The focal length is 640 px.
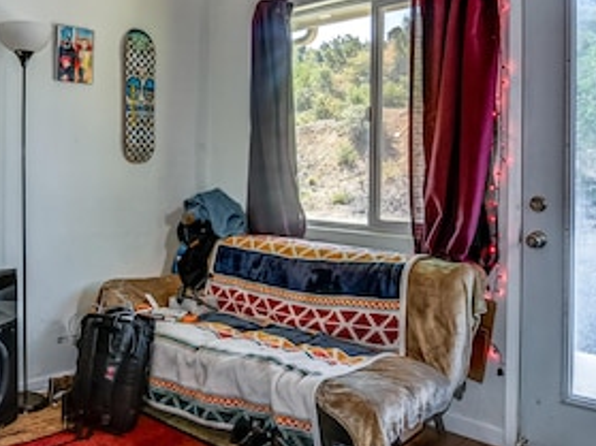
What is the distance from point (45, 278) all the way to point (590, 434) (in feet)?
8.63

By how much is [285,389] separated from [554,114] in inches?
63.3

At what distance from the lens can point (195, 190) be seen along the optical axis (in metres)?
4.22

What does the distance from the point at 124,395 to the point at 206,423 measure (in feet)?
1.28

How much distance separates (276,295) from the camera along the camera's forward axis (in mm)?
3375

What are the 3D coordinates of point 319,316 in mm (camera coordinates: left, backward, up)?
(-83, -3223, -441)

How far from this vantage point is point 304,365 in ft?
8.92

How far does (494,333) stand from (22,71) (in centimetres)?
265

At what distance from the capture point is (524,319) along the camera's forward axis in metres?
3.04

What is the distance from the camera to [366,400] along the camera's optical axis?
7.94 feet

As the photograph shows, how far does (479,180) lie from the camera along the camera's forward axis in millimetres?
2961

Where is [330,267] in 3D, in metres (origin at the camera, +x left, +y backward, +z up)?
(-0.14, -3.26, -0.21)

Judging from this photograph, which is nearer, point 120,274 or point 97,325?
point 97,325

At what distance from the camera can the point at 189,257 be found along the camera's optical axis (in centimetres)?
383

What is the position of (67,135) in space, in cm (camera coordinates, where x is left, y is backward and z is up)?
(130, -345, 49)

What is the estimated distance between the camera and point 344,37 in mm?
3620

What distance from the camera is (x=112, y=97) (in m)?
3.66

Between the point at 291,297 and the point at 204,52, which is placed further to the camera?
the point at 204,52

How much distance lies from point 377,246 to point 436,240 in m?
0.47

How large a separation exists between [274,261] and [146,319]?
2.42 feet
